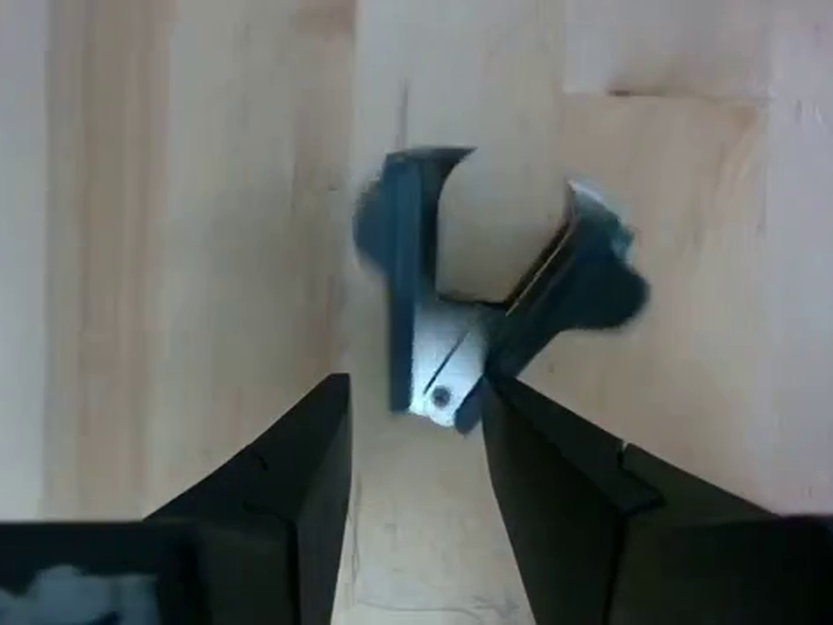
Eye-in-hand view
Question: How should the jaws travel relative to themselves to get to the dark blue-grey staple remover seen at x=413, y=258?
Answer: 3 mm left / 22 mm up / 27 mm forward

